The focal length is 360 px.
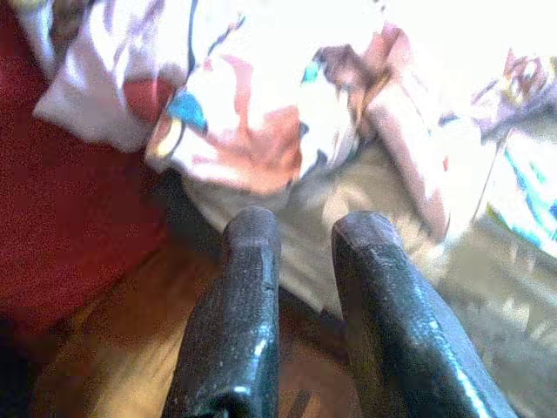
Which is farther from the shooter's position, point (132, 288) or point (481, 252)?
point (132, 288)

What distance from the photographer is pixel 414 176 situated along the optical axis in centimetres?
35.0

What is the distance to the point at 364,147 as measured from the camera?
37.5cm

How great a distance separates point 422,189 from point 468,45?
6.78 inches

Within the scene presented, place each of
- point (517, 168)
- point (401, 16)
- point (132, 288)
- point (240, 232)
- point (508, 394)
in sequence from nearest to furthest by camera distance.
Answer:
point (240, 232), point (401, 16), point (517, 168), point (508, 394), point (132, 288)

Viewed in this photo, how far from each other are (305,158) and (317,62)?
0.111m

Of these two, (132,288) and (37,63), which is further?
(132,288)

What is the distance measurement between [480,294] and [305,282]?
0.723 ft

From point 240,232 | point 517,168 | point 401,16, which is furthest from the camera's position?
point 517,168

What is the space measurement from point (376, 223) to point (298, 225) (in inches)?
12.95

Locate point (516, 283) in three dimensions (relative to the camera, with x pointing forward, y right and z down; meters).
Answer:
(0.359, 0.246, 0.076)

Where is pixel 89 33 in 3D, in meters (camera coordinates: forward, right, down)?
(0.355, -0.196, -0.182)

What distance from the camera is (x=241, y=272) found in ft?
0.223

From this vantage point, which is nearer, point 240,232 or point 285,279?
point 240,232

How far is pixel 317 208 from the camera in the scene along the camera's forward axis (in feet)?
1.285

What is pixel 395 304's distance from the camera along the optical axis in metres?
0.060

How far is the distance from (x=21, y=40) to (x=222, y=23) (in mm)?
206

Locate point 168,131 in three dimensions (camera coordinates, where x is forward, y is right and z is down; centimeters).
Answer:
(36.0, -11.5, -8.0)

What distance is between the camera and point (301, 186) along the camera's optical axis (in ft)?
1.283

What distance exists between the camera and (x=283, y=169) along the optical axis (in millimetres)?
344

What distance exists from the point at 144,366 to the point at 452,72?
75.1cm

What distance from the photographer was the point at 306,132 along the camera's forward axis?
1.115ft

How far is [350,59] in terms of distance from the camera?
1.192 feet
